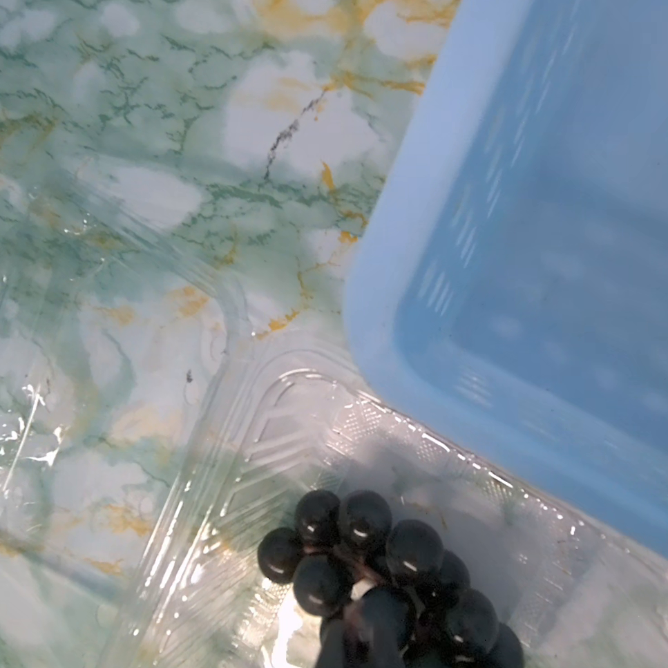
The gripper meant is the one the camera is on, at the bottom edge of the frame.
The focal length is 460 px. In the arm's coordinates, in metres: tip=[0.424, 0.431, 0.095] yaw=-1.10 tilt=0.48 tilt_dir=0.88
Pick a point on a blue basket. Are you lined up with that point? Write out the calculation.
Blue basket: pixel (644, 244)
Spot straight below the gripper: (379, 554)
Error right in the image ~ 0.080 m
Error up in the image ~ 0.092 m
Image right, in the arm's axes = (cos(yaw), sin(yaw)) = (cos(-1.10), sin(-1.10)) = (0.454, -0.891)
Image up, in the arm's axes = (-sin(yaw), cos(yaw)) = (0.891, 0.454)
Move = error right * image right + error up * image up = 0.080 * (0.454, -0.891) + 0.092 * (0.891, 0.454) = (0.118, -0.030) m
Target = tip + move = (0.424, 0.431) + (0.118, -0.030) = (0.542, 0.401) m
Distance to move = sqrt(0.118**2 + (-0.030)**2) = 0.122 m
Lined up (within 0.02 m)? 0.122 >= 0.02, so no
